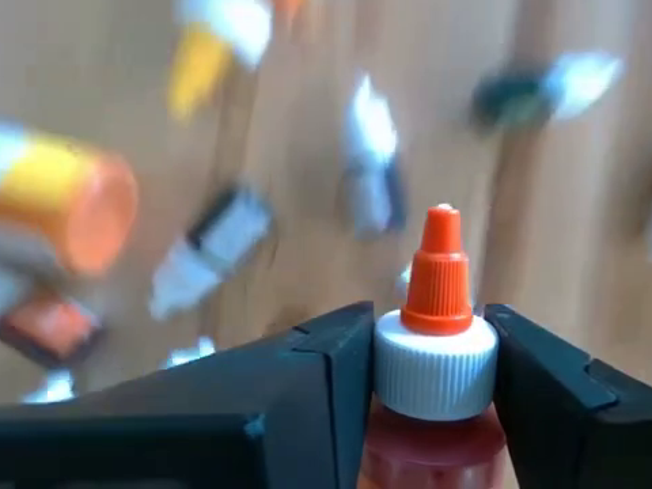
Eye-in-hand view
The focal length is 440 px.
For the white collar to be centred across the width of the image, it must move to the left.
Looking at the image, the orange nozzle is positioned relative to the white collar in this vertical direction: up.
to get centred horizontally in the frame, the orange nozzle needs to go left.
